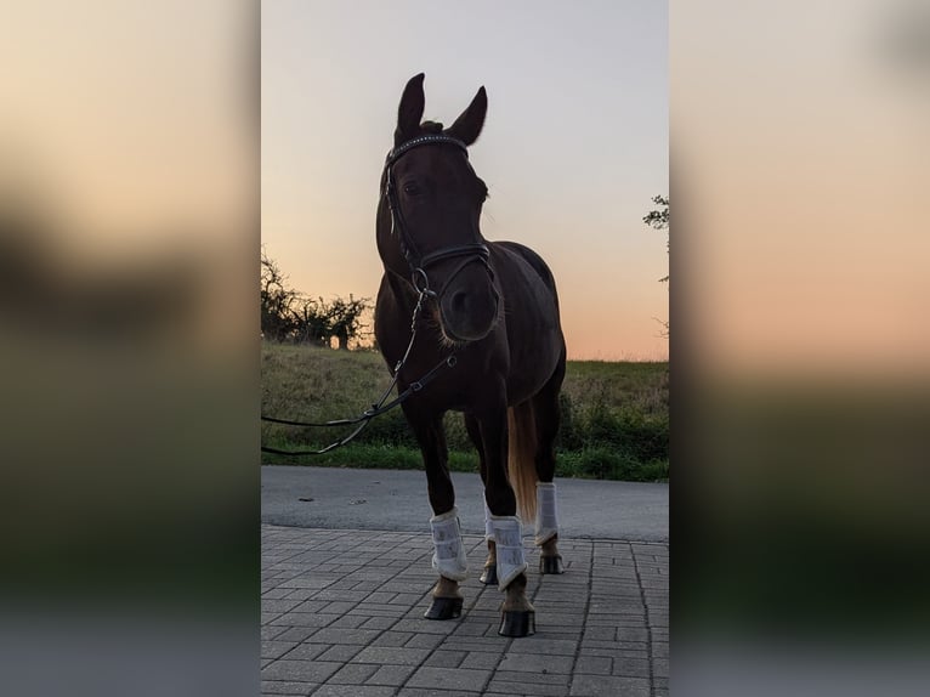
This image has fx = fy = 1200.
Tell me how wide the horse located at x=468, y=350 is.
Answer: 0.61 m.
Along the viewing direction, how far away is the horse located at x=468, y=350?
Answer: 4.22 m.
